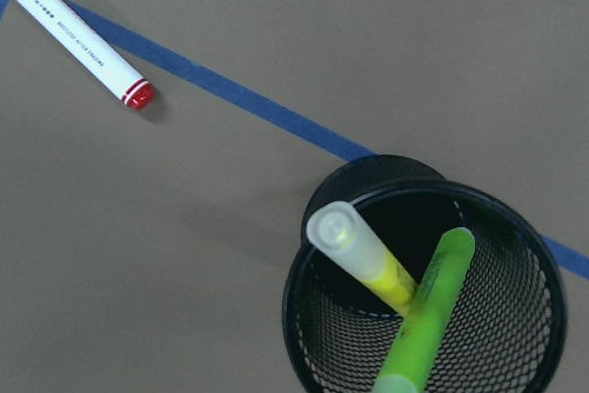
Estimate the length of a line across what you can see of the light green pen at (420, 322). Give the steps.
True span ≈ 1.4 cm
Edges: (406, 316), (443, 332)
Span in the image = √((443 - 406)² + (332 - 316)²) = 40 px
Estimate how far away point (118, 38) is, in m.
0.267
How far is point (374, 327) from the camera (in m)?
0.251
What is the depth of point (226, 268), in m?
0.270
